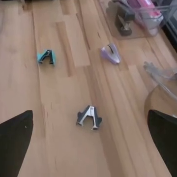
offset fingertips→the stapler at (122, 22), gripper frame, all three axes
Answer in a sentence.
I'd say 12.0 cm right, 7.6 cm up and 39.9 cm forward.
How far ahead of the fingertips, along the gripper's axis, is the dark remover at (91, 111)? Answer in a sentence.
It's 21.1 cm.
